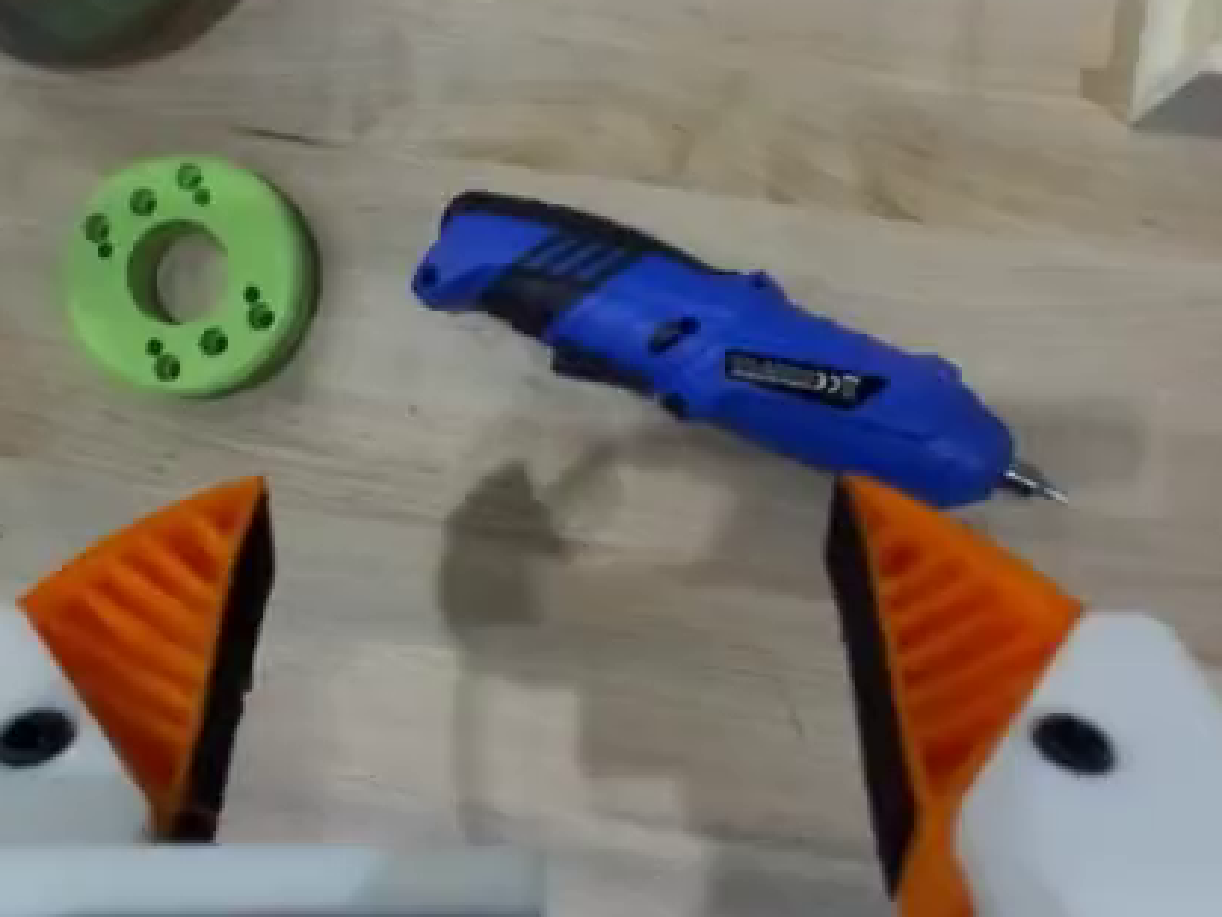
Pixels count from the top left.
- Give your best guess for how wide the green disc @ (167, 199) is. A rough figure will do. Don't use digits.
- Nine centimetres.
- depth of the green disc @ (167, 199)
A rough figure will do. Don't use digits.
- Thirty-nine centimetres.
